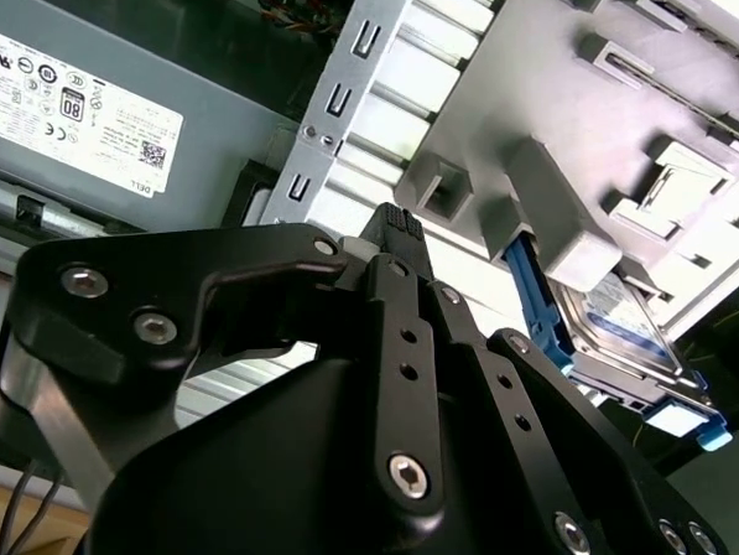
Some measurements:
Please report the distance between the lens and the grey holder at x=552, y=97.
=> About 12.9 inches.
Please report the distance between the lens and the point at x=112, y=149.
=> About 7.9 inches.
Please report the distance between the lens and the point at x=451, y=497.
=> About 2.9 inches.
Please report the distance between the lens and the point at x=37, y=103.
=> About 7.5 inches.
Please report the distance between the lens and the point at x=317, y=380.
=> About 3.3 inches.
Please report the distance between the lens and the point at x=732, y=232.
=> About 15.1 inches.
